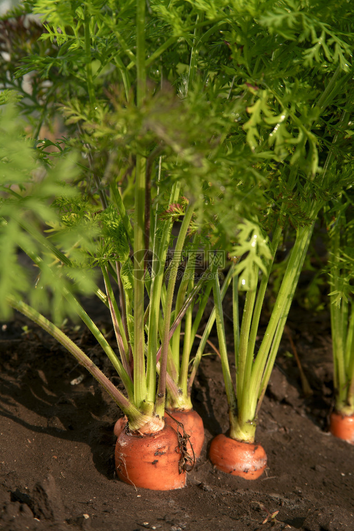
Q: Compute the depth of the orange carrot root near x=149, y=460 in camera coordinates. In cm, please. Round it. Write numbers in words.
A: Thirty-two centimetres.
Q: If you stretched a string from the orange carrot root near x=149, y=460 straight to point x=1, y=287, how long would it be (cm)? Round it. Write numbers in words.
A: Fourteen centimetres.
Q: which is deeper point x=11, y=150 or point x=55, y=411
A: Point x=55, y=411.
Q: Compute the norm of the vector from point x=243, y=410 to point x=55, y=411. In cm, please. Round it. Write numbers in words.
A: Twelve centimetres.
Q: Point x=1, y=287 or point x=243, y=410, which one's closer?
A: Point x=1, y=287.
